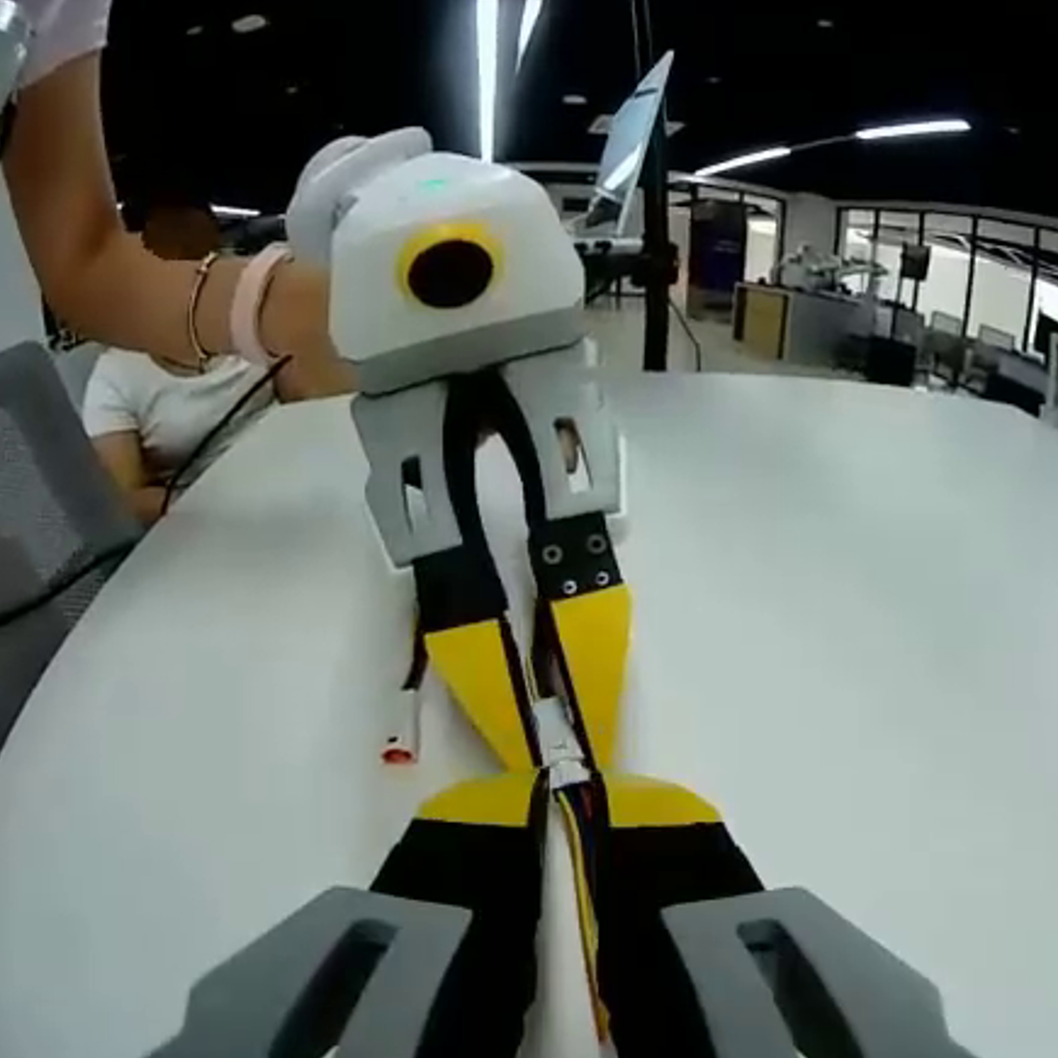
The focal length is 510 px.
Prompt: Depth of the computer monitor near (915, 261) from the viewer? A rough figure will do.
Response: approximately 126 inches

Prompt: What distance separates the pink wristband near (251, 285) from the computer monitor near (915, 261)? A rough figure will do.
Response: approximately 200 inches

